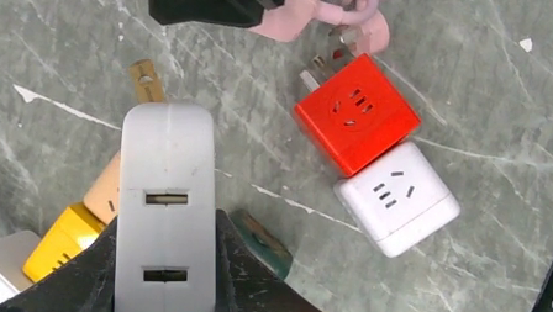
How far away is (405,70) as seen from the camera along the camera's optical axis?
41.5 centimetres

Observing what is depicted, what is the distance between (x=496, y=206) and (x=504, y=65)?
103mm

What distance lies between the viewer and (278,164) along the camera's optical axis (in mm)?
412

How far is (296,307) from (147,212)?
0.096 ft

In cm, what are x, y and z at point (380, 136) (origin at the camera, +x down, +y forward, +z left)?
(-1.3, 35.2, -6.5)

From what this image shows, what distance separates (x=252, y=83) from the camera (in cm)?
41.6

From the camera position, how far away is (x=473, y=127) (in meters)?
0.412

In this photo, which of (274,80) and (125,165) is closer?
(125,165)

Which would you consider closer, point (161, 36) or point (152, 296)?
point (152, 296)

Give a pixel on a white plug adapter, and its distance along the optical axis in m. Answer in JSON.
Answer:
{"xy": [163, 228], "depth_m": 0.089}

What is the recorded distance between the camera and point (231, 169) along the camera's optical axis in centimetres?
41.2

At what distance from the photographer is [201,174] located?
0.303ft

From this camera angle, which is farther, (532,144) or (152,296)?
(532,144)

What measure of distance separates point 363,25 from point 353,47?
0.063 feet

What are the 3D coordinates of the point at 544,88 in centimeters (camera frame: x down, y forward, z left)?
(-4.9, 41.2, -19.1)

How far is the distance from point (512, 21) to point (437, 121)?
9.1cm

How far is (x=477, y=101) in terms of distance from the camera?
413mm

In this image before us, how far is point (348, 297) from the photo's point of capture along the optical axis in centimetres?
40.6
